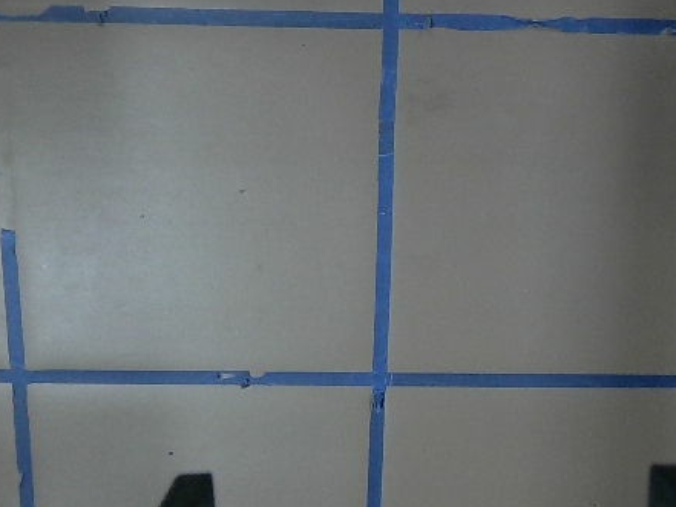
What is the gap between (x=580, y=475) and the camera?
50.8 cm

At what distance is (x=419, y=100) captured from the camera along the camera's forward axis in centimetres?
45.2

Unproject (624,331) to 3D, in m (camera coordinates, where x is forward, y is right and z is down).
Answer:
(0.483, 0.199, 0.054)

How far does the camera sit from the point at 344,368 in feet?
1.620

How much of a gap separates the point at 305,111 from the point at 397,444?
241mm

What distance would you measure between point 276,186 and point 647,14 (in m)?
0.263

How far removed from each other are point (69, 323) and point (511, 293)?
0.299m

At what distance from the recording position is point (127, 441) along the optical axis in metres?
0.509

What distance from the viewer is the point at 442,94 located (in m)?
0.450

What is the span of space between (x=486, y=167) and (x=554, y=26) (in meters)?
0.099

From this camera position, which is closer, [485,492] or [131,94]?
[131,94]

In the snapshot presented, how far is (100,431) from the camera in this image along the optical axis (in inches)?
19.99

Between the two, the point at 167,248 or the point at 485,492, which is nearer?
the point at 167,248

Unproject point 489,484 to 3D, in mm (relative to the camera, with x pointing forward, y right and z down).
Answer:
(511, 109, 166)

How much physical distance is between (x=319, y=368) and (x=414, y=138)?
0.558 feet

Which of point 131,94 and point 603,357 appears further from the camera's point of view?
point 603,357

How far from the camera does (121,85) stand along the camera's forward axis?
45.4 cm

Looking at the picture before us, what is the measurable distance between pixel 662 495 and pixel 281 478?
1.337ft

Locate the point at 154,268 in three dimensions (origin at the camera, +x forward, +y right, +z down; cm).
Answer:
(48.1, -12.2, 1.0)

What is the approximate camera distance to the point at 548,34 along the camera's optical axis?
44.0 centimetres

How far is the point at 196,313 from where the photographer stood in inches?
19.18
